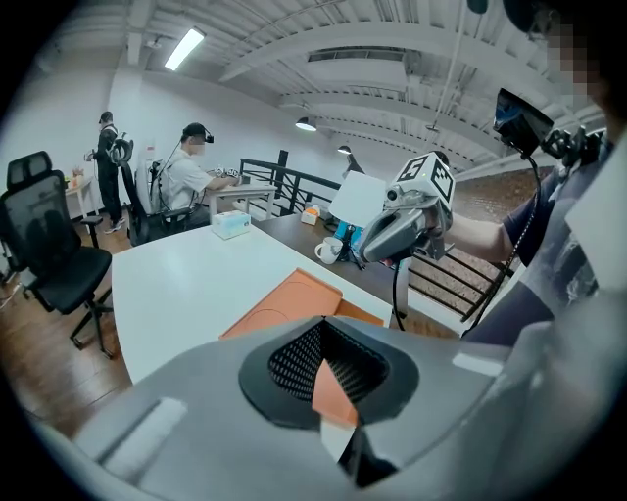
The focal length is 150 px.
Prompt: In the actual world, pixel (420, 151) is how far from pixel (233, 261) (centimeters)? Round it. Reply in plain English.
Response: 451 centimetres or so.

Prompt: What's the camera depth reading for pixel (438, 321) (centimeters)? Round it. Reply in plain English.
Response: I'd say 143 centimetres.

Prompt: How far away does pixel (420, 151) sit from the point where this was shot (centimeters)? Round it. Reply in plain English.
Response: Depth: 284 centimetres.

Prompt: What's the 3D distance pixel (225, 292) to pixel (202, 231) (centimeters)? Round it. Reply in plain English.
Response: Approximately 35 centimetres.

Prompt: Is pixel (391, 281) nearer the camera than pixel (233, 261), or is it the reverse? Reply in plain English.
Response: Pixel (233, 261) is the nearer one.

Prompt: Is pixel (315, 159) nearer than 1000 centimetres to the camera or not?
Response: Yes.

